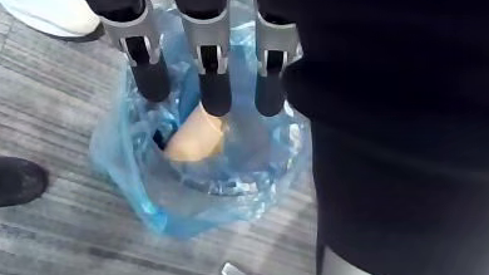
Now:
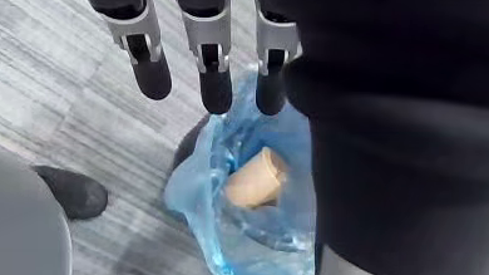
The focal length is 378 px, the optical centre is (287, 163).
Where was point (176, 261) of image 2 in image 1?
[135, 232]
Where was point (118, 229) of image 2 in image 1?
[66, 209]
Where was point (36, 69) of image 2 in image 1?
out of view
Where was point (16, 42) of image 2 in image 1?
out of view
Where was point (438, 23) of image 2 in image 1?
on the gripper
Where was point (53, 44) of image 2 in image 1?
out of view
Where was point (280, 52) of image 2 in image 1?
on the gripper
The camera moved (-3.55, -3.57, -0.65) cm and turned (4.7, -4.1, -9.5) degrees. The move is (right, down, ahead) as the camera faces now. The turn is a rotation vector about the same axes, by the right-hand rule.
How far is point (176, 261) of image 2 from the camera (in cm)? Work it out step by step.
Same point in image 1: (135, 232)
Lens distortion: small
Without the rotation = (135, 232) rotated by (-4.7, 4.1, 9.5) degrees = (152, 238)
Disparity in x = 152 - 176 = -24 px
Pixels from centre = 152 - 287 = -135 px
Depth = (focal length × move right - pixels from centre × move ahead) / disparity = (378 × (-3.55) - (-135) × (-0.65)) / (-24) = (-1341.9 - 87.75) / (-24) = -1429.65 / (-24) = 59.6 cm
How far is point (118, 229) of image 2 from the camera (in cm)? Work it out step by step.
Same point in image 1: (66, 209)
Lens distortion: small
Without the rotation = (66, 209) rotated by (-4.7, 4.1, 9.5) degrees = (92, 204)
Disparity in x = 92 - 118 = -26 px
Pixels from centre = 92 - 287 = -195 px
Depth = (focal length × move right - pixels from centre × move ahead) / disparity = (378 × (-3.55) - (-195) × (-0.65)) / (-26) = (-1341.9 - 126.75) / (-26) = -1468.65 / (-26) = 56.5 cm
